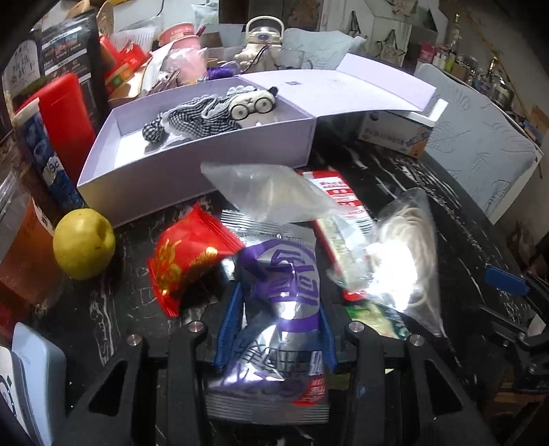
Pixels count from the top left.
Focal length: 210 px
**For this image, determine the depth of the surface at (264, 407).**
0.062 m

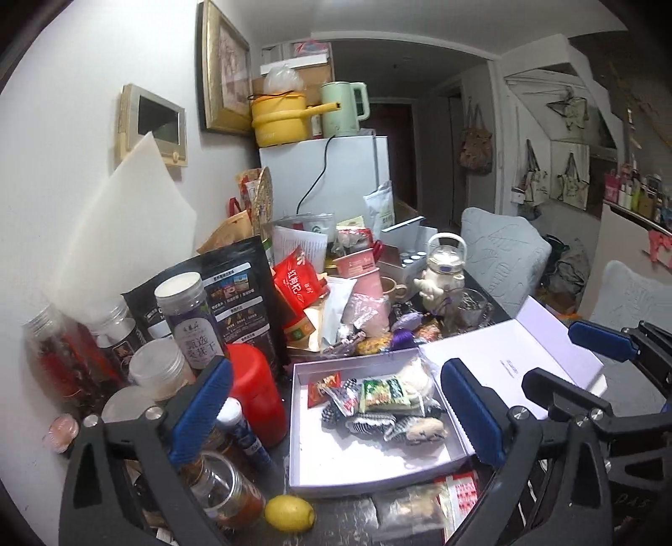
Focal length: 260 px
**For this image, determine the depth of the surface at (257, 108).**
0.795 m

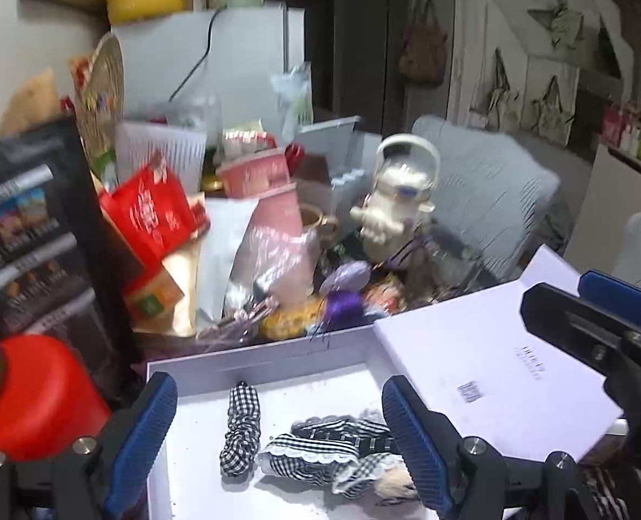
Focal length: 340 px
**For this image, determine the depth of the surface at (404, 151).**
0.453 m

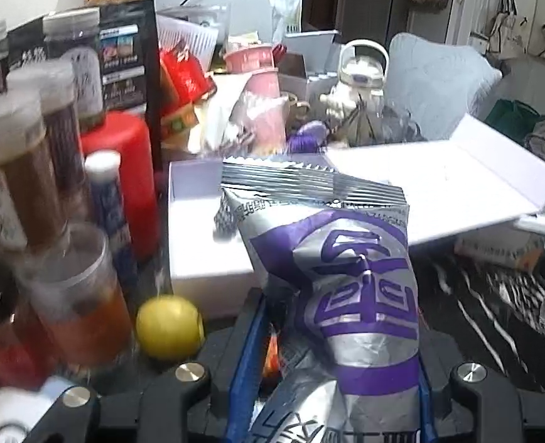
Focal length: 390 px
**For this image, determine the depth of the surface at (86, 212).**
0.319 m

